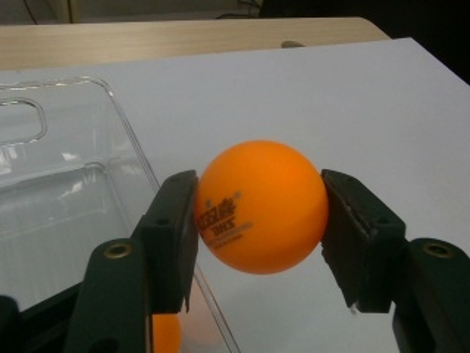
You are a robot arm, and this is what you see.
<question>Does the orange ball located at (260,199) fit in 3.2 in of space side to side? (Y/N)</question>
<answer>Y</answer>
